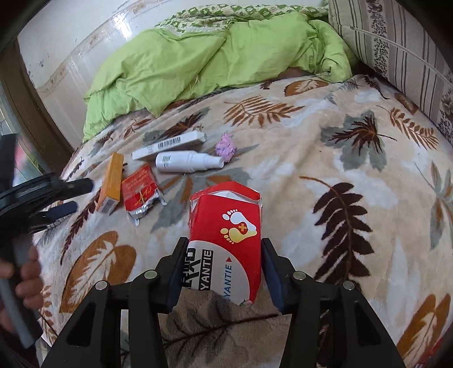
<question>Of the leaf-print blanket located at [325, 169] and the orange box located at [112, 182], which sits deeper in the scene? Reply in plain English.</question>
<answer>Between the leaf-print blanket and the orange box located at [112, 182], the object deeper in the scene is the orange box.</answer>
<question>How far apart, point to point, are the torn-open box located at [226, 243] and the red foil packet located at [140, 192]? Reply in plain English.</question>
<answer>The distance from the torn-open box located at [226, 243] to the red foil packet is 6.3 inches.</answer>
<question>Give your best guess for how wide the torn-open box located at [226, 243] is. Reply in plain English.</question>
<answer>The torn-open box located at [226, 243] measures 1.7 inches across.</answer>
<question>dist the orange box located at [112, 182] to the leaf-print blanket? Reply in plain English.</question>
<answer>The estimated distance from the leaf-print blanket to the orange box located at [112, 182] is 11.2 inches.</answer>
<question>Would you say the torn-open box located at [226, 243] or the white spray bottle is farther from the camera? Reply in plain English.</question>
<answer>Of the torn-open box located at [226, 243] and the white spray bottle, the more remote from the camera is the white spray bottle.</answer>
